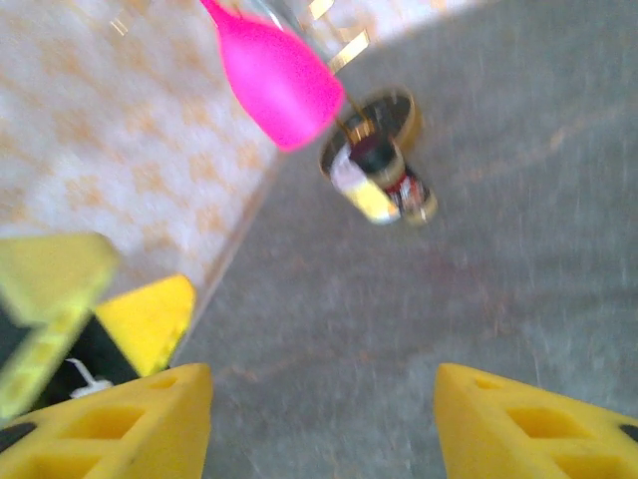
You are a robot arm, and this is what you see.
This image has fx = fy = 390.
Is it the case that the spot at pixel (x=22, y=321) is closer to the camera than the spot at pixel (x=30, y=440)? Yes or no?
no

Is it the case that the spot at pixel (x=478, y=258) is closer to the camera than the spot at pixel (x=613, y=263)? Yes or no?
no

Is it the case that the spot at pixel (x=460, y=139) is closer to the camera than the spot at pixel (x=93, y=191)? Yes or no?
yes

